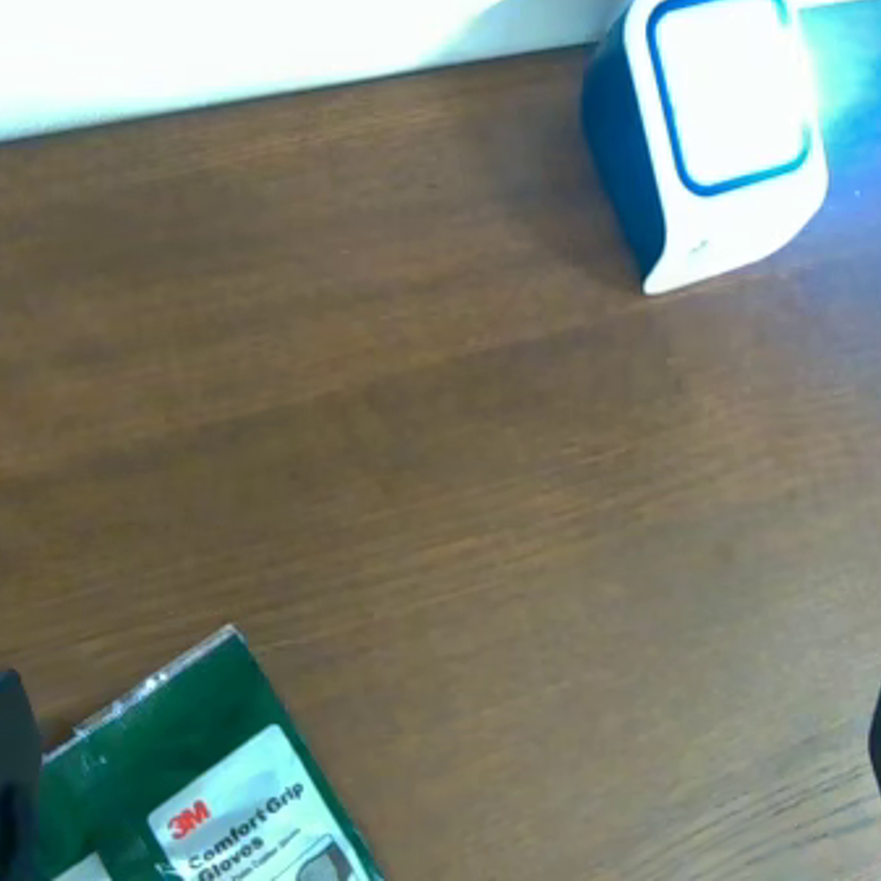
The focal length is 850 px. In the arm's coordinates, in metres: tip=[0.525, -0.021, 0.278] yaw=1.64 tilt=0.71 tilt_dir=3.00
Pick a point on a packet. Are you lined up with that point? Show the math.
Packet: at (186, 793)
Spot straight below the gripper: (335, 641)
Offset right in the picture ≈ -0.057 m
Offset up in the picture ≈ -0.059 m
Picture right, in the arm's axes = (cos(yaw), sin(yaw)) = (cos(1.64), sin(1.64)) = (-0.069, 0.998)
Picture up, in the arm's axes = (-sin(yaw), cos(yaw)) = (-0.998, -0.069)
Move = offset right * picture right + offset up * picture up = -0.057 * (-0.069, 0.998) + (-0.059) * (-0.998, -0.069) = (0.063, -0.053) m
Target = tip + move = (0.525, -0.021) + (0.063, -0.053) = (0.588, -0.074) m
Length of the move = sqrt(0.063^2 + (-0.053)^2) = 0.082 m
Lined up (within 0.02 m)? 0.082 >= 0.02, so no
